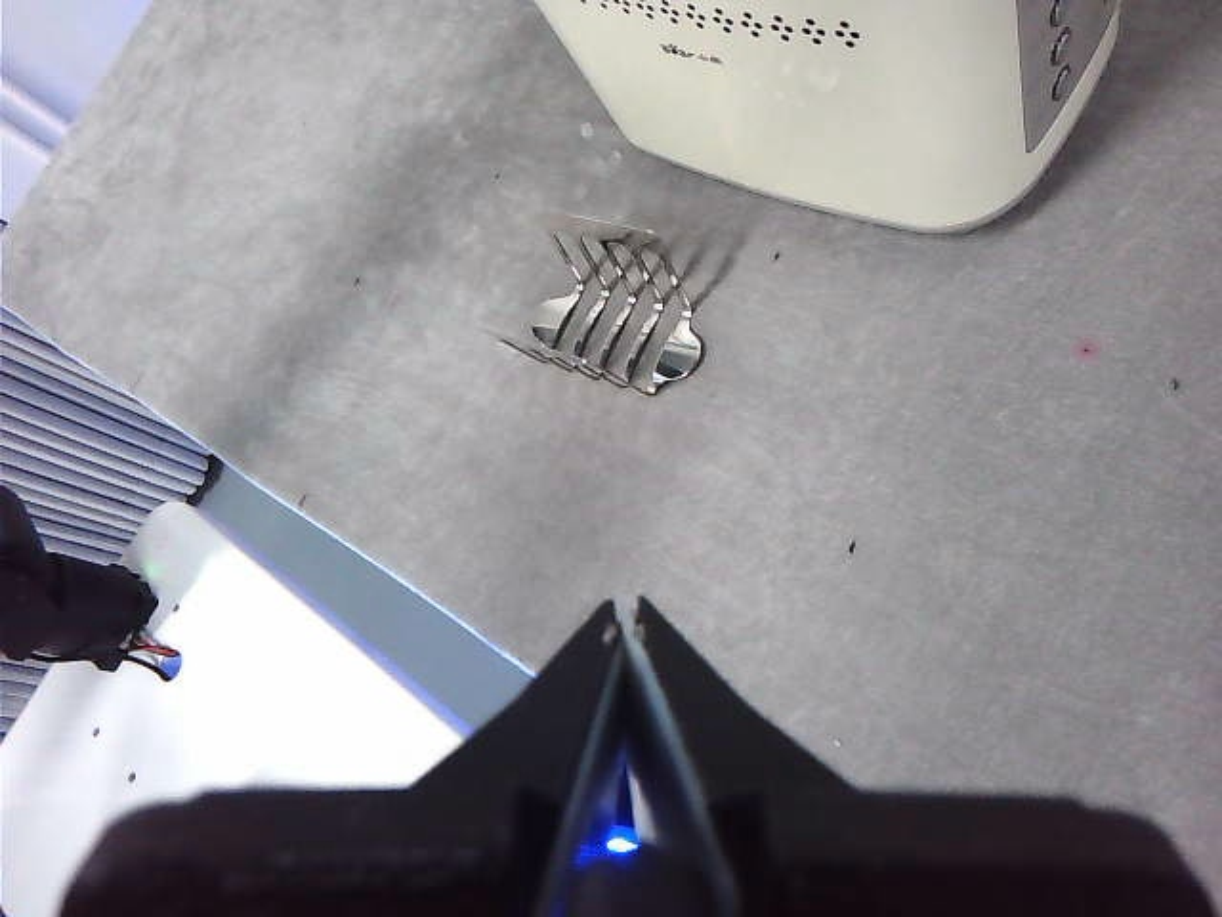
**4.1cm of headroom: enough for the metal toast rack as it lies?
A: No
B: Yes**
B

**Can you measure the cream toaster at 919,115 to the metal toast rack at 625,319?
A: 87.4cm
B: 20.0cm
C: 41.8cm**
B

